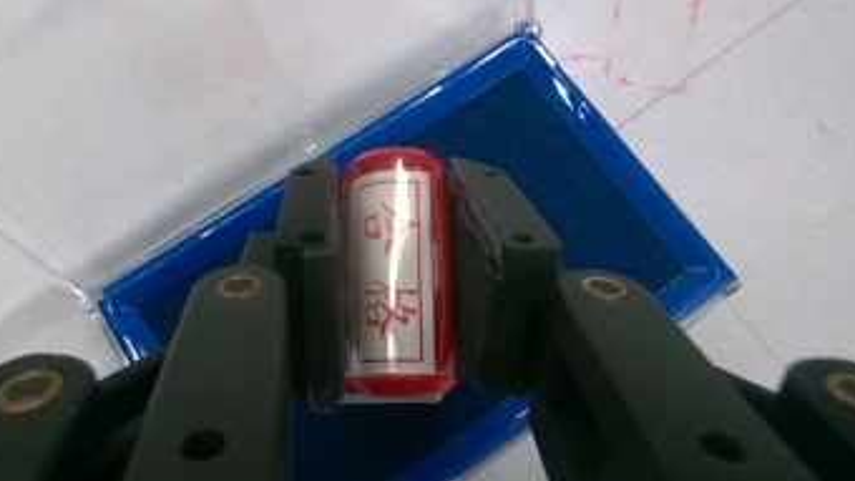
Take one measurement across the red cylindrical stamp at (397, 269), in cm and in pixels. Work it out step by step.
True span ~ 4.7 cm
Opposite edges: (393, 149), (402, 394)
Span in the image = sqrt((402 - 393)**2 + (394 - 149)**2) = 245 px
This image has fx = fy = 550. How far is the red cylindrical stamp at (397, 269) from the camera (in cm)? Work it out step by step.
Distance = focal length * true span / span in the image = 550 * 4.7 / 245 = 10.6 cm
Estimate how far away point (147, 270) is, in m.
0.131
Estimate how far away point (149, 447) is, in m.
0.054
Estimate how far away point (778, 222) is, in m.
0.147
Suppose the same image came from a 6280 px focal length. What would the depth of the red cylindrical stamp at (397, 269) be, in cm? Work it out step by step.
Distance = focal length * true span / span in the image = 6280 * 4.7 / 245 = 120.5 cm
